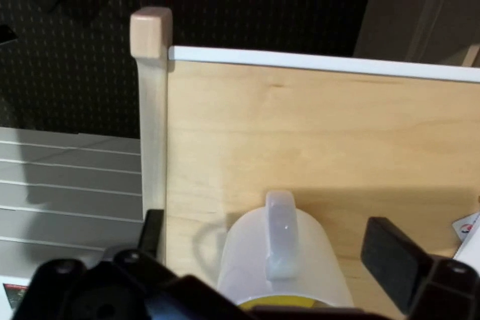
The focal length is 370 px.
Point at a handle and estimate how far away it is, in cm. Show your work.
Pixel: (282, 238)
Opposite edges: (266, 235), (297, 235)
Apparent size = 297 - 266 = 31 px
Actual size ≈ 2.0 cm
Distance = focal length * actual size / apparent size = 370 * 2.0 / 31 = 23.9 cm
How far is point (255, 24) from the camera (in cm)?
90.4
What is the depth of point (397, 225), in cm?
30.1
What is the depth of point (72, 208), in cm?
68.6
